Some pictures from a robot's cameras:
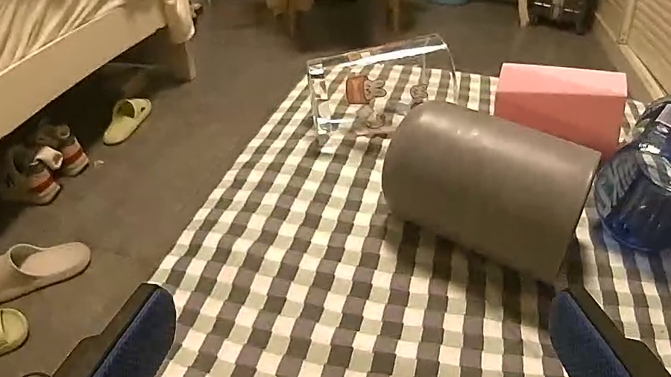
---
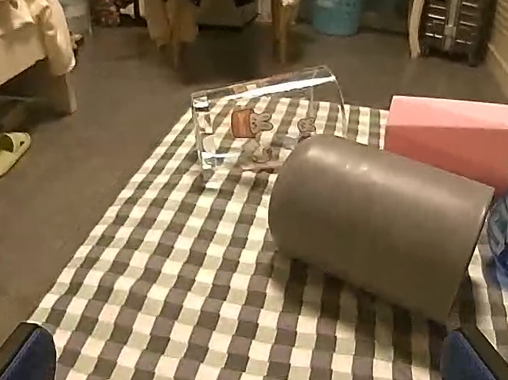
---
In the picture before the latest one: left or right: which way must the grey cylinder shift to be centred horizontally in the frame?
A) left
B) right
A
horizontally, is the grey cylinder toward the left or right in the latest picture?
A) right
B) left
A
